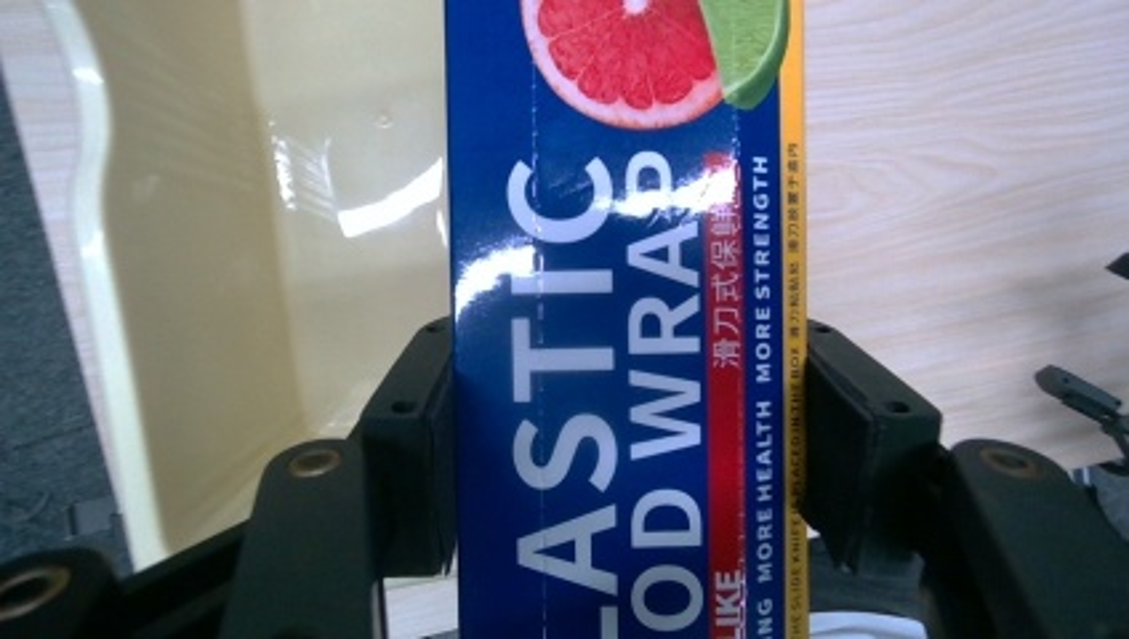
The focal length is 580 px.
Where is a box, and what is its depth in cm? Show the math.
Location: (624, 150)
Opposite edges: (457, 320), (803, 316)
Size in pixels = sqrt((803 - 457)^2 + (320 - 316)^2) = 346 px
Physical size ≈ 5.0 cm
Distance from the camera = focal length * physical size / size in pixels = 580 * 5.0 / 346 = 8.4 cm
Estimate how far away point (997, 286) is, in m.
0.427
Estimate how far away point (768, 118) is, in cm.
8.1
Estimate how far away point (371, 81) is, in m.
0.332
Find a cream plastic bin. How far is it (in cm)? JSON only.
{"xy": [259, 195], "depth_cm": 31.6}
